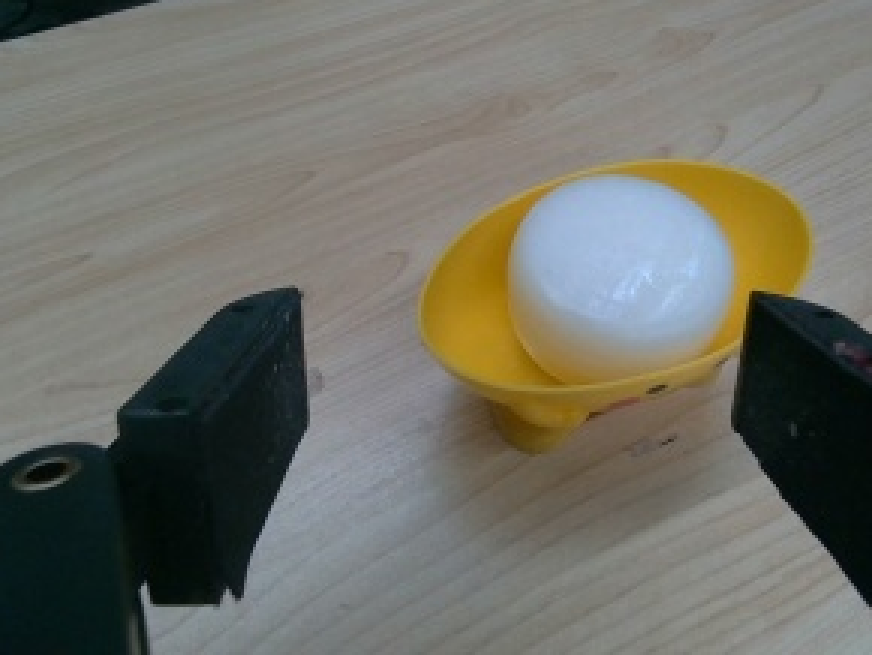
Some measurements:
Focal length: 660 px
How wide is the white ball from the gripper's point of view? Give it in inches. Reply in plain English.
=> 2.5 in wide.
